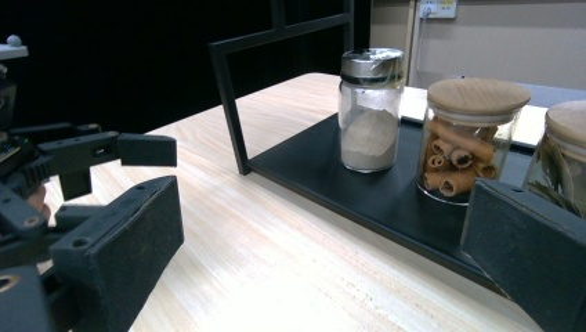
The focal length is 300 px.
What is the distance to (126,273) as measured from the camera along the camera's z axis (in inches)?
2.63

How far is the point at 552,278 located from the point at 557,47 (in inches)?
70.86

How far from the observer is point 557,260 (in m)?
0.065

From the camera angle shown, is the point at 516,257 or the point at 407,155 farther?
the point at 407,155

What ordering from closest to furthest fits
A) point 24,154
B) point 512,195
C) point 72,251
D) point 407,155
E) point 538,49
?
point 72,251, point 512,195, point 24,154, point 407,155, point 538,49

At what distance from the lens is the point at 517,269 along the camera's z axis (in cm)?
7.4

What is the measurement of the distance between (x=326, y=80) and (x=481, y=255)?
0.597 metres

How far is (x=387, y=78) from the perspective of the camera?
29.4 cm

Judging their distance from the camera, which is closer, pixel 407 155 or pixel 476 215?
pixel 476 215

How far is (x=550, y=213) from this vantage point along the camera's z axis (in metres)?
0.070

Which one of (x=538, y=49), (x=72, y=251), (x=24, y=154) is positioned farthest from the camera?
(x=538, y=49)

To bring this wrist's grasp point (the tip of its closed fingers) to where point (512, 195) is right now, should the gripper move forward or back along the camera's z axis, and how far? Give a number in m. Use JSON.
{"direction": "back", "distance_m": 0.034}

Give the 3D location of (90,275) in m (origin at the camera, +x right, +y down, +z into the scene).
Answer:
(-0.039, 0.021, 0.058)

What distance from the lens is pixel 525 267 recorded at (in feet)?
0.236

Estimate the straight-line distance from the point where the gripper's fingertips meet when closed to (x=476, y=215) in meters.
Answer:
0.052

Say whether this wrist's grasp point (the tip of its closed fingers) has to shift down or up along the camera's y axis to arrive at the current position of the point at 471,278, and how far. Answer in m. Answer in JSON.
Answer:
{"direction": "down", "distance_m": 0.078}

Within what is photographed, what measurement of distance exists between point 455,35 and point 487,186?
1811 millimetres

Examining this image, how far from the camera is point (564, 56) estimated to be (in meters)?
1.345

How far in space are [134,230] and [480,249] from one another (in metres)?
0.093

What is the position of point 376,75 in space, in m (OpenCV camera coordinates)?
(0.082, -0.088, 0.291)

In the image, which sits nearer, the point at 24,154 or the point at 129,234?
the point at 129,234

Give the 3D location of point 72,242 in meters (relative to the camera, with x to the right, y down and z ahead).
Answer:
(-0.043, 0.015, 0.058)

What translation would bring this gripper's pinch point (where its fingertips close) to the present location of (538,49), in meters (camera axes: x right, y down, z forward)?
(1.134, -0.551, 1.276)

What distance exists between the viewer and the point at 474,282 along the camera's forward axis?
0.224 meters

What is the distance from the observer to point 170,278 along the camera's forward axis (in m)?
0.239
